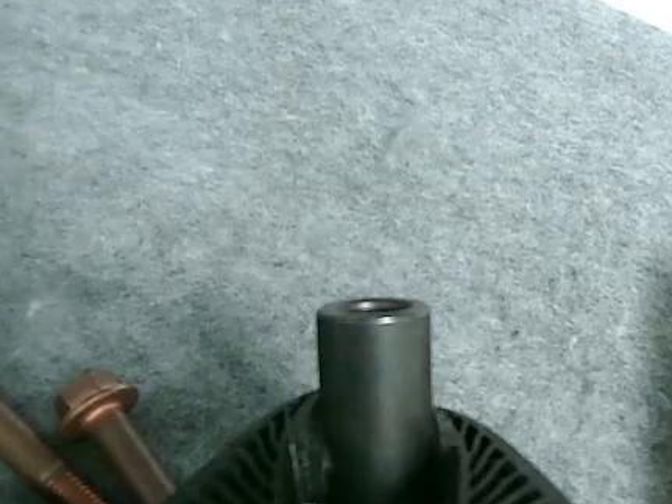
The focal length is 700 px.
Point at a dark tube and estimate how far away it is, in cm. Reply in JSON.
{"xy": [376, 417], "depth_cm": 11.2}
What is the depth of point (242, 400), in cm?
18.9
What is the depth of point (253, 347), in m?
0.20
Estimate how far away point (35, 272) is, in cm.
19.6
